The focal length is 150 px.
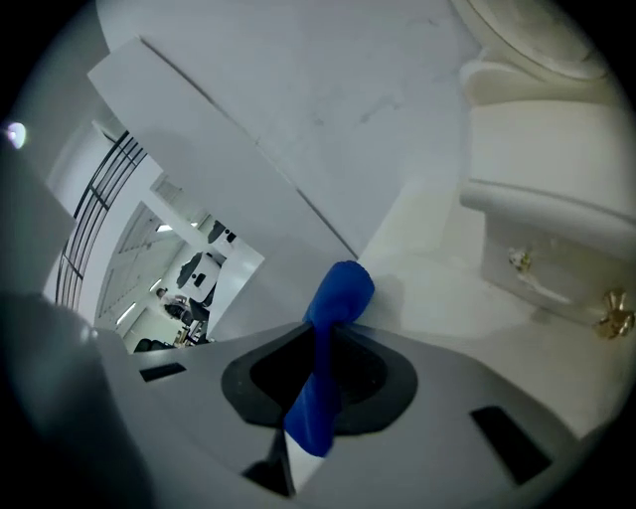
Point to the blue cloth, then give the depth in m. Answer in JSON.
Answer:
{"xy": [340, 296], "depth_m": 0.105}

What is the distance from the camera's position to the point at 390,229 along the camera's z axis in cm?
18.7

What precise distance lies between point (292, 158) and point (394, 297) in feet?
1.323

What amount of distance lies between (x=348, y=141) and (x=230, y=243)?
172.9 centimetres

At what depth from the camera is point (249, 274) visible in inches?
18.84

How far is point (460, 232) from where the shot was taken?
118 mm

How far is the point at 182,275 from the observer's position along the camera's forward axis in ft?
4.447

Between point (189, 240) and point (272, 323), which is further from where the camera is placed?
point (189, 240)

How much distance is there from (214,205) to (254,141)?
0.235 metres

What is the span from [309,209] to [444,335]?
19.95 inches

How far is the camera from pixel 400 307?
0.395ft

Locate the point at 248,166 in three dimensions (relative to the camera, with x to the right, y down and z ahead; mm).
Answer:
(-222, -258, 398)

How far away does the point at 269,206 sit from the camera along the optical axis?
0.454 metres

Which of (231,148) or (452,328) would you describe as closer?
(452,328)

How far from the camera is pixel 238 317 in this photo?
458 millimetres

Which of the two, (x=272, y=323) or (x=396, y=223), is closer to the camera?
(x=396, y=223)

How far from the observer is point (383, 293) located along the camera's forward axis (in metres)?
0.141

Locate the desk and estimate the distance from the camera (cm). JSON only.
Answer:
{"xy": [438, 290], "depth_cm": 10.6}

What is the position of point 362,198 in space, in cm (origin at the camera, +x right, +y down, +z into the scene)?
(9.5, -12.3, 33.5)
